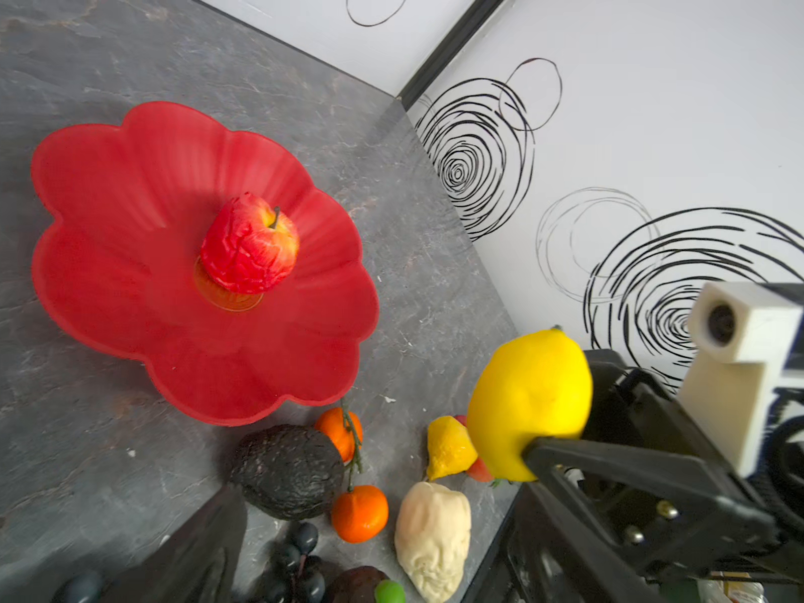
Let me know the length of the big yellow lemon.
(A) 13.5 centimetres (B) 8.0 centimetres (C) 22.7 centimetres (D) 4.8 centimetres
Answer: (B)
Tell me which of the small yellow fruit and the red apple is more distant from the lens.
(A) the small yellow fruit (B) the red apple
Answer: (A)
